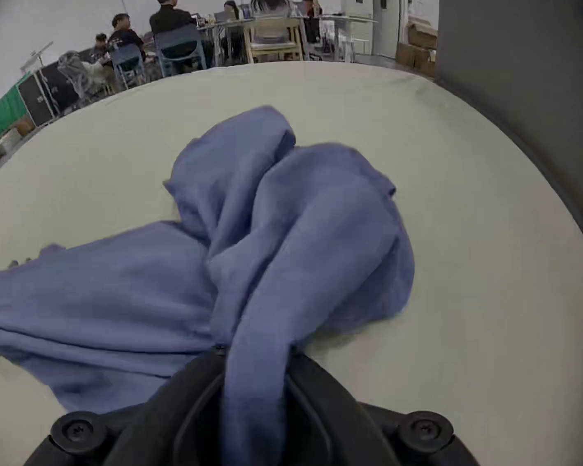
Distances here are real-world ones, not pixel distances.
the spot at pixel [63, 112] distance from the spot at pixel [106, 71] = 1.88 meters
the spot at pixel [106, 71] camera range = 2.20 meters
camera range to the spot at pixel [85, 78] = 1.92 meters
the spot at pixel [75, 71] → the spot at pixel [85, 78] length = 0.20 meters
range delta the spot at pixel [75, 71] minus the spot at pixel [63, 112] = -0.99 meters
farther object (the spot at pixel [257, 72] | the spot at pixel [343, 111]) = the spot at pixel [257, 72]
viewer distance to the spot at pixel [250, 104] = 0.41 meters
